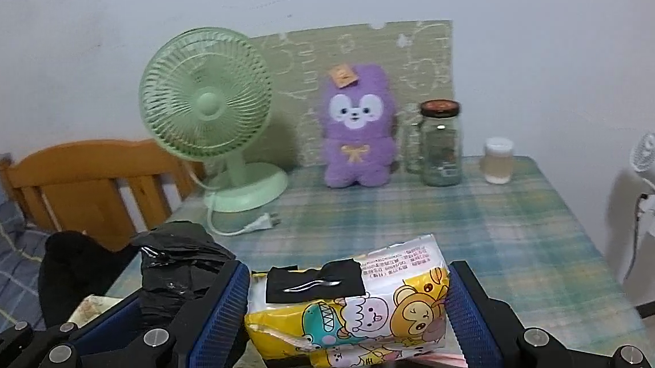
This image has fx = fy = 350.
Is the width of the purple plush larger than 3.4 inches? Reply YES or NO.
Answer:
YES
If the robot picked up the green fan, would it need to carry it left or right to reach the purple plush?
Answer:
right
